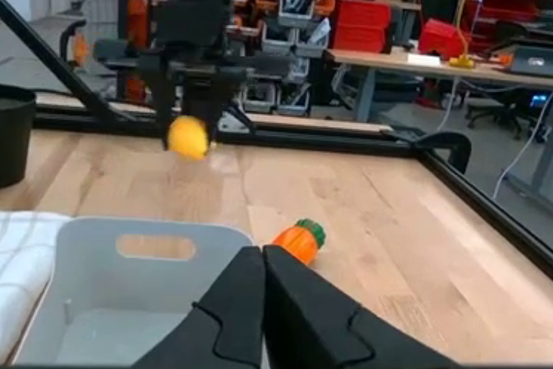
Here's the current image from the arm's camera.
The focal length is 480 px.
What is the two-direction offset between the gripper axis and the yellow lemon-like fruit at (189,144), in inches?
The in-plane displacement from the gripper axis to the yellow lemon-like fruit at (189,144) amounts to 1.2 in to the left and 2.5 in down.
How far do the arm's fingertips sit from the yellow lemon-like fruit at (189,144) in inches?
The fingertips are 12.8 in from the yellow lemon-like fruit at (189,144).
